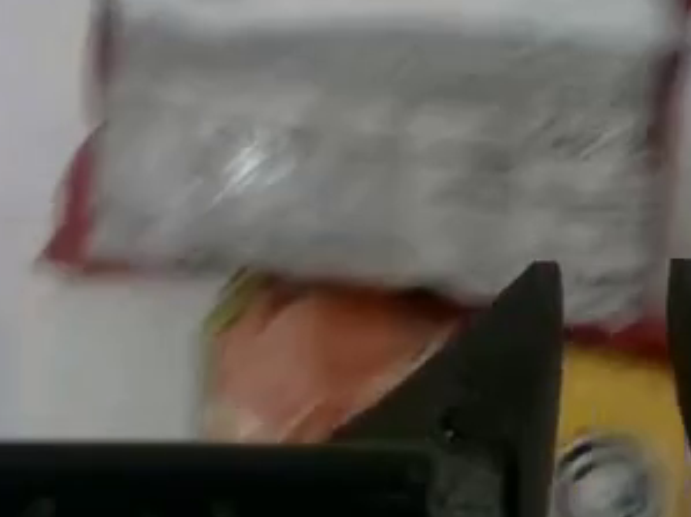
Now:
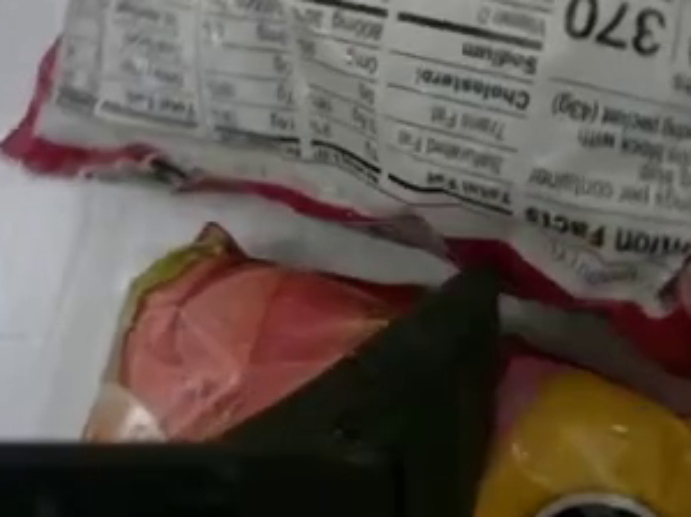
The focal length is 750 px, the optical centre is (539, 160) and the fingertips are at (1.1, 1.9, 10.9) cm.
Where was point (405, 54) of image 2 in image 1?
[421, 180]
